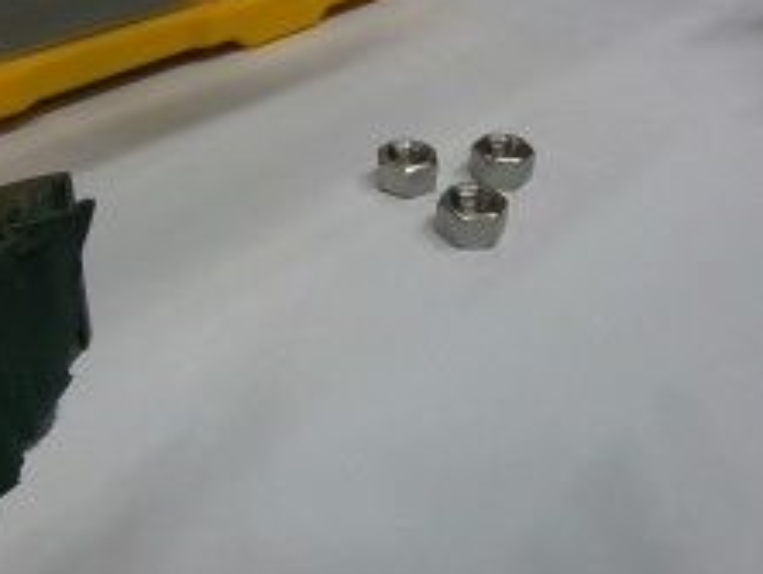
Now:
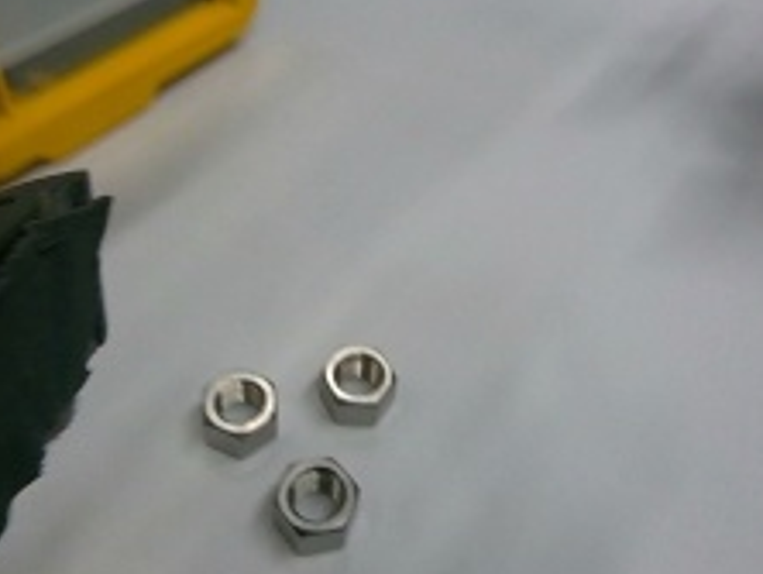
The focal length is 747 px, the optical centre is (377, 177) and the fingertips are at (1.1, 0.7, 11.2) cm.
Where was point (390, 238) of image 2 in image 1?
[523, 95]
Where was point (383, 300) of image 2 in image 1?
[521, 125]
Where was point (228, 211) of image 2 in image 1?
[386, 78]
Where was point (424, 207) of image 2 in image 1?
[551, 83]
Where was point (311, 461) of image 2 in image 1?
[469, 183]
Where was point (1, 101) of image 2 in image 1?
out of view
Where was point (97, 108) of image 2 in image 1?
[281, 12]
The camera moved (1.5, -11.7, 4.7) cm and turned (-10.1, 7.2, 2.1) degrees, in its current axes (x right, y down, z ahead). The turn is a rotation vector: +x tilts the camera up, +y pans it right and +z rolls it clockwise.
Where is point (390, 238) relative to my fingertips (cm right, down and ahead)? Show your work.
In image 1: (523, 95)
Lens distortion: small
With the camera's turn undone = (523, 95) rotated by (10.1, -7.2, -2.1) degrees = (425, -44)
Shift in y = -44 − 238 = -282 px
Pixels from centre = -44 − 177 = -221 px
Depth = (focal length × move down − pixels from centre × move ahead) / shift = (747 × (-11.7) − (-221) × 4.7) / (-282) = (-8739.9 − (-1038.7)) / (-282) = -7701.2 / (-282) = 27.3 cm
Right of the camera = (x − centre x) × depth / focal length = (390 − 377) × 27.3 / 747 = 0.5 cm
Down from the camera = (y − centre y) × depth / focal length = (238 − 177) × 27.3 / 747 = 2.2 cm
From the fingertips = (right, down, depth) − fingertips = (0.5, 2.2, 27.3) − (1.1, 0.7, 11.2) = (-0.6, 1.5, 16.1) cm
Is that point where the fingertips would close? no
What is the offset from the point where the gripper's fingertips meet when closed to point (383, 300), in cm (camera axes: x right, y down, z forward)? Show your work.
In image 1: (521, 125)
Lens distortion: small
With the camera's turn undone = (521, 125) rotated by (10.1, -7.2, -2.1) degrees = (424, -12)
Shift in y = -12 − 300 = -312 px
Pixels from centre = -12 − 177 = -189 px
Depth = (focal length × move down − pixels from centre × move ahead) / shift = (747 × (-11.7) − (-189) × 4.7) / (-312) = (-8739.9 − (-888.3)) / (-312) = -7851.6 / (-312) = 25.2 cm
Right of the camera = (x − centre x) × depth / focal length = (383 − 377) × 25.2 / 747 = 0.2 cm
Down from the camera = (y − centre y) × depth / focal length = (300 − 177) × 25.2 / 747 = 4.1 cm
From the fingertips = (right, down, depth) − fingertips = (0.2, 4.1, 25.2) − (1.1, 0.7, 11.2) = (-0.9, 3.4, 14.0) cm
Is that point where the fingertips would close? no
